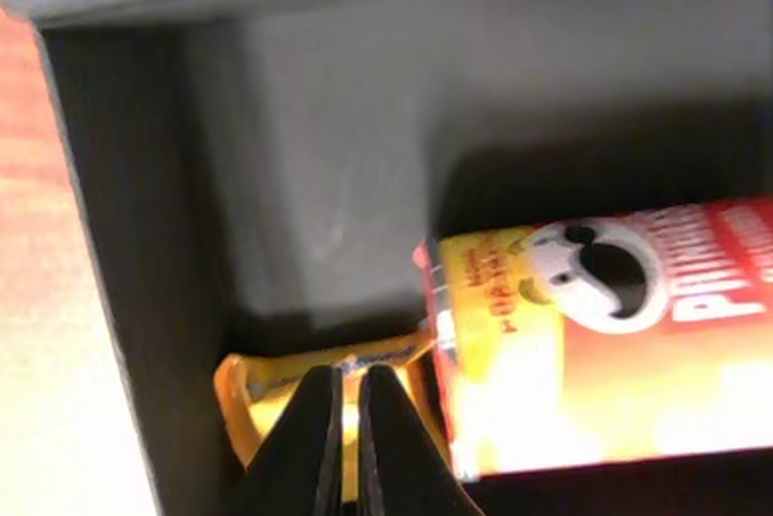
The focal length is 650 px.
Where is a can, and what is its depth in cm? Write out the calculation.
Location: (664, 331)
Opposite edges: (644, 212), (672, 455)
Size in the image = sqrt((672 - 644)^2 + (455 - 212)^2) = 245 px
Physical size ≈ 6.4 cm
Distance from the camera = focal length * physical size / size in the image = 650 * 6.4 / 245 = 17.0 cm
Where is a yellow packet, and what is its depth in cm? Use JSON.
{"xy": [256, 381], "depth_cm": 21.9}
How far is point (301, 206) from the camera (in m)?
0.222
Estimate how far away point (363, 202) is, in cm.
22.0
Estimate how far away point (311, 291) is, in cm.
22.9
